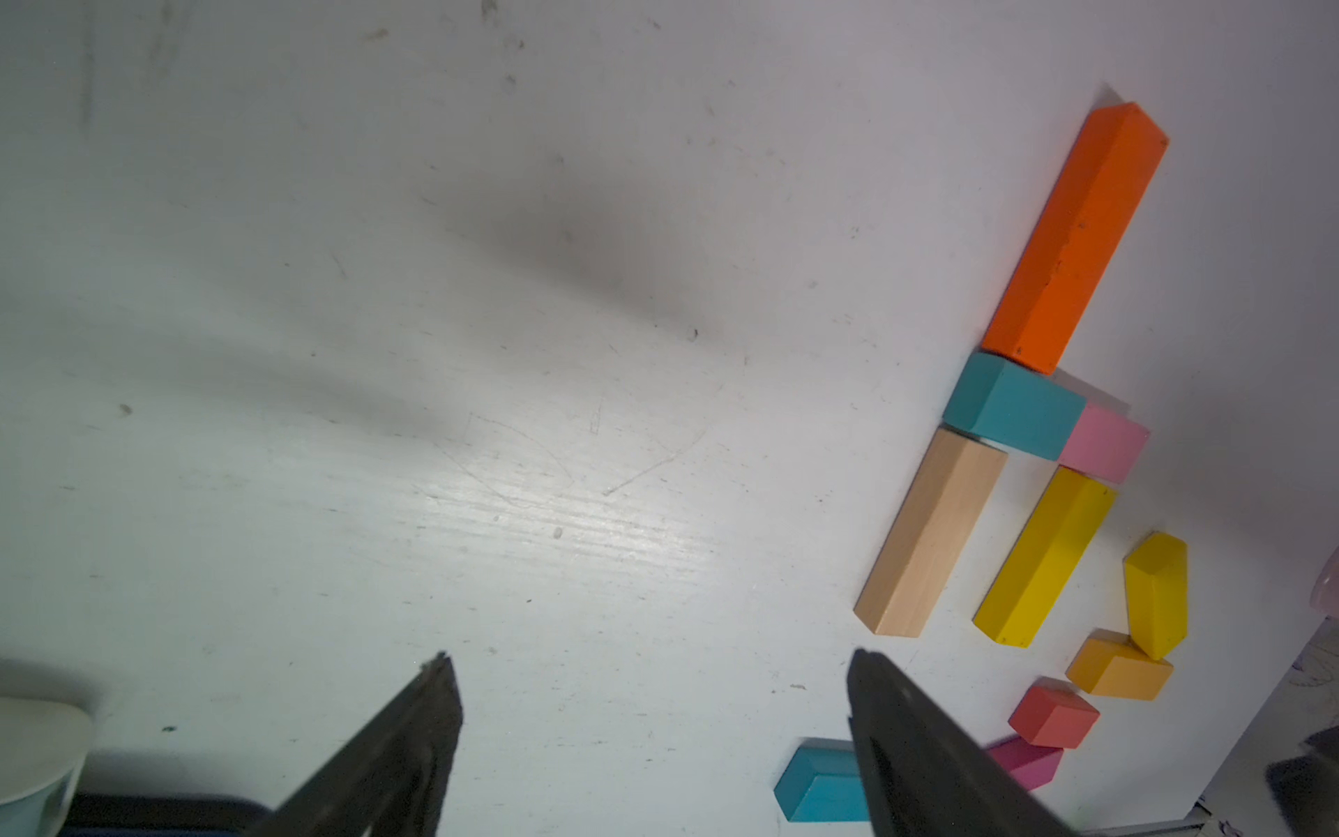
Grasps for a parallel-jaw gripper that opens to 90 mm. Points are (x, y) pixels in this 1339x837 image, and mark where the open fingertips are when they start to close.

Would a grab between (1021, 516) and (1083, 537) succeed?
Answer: Yes

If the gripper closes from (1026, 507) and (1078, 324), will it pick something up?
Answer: Yes

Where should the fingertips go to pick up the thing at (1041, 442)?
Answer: [[1031, 488], [1128, 388]]

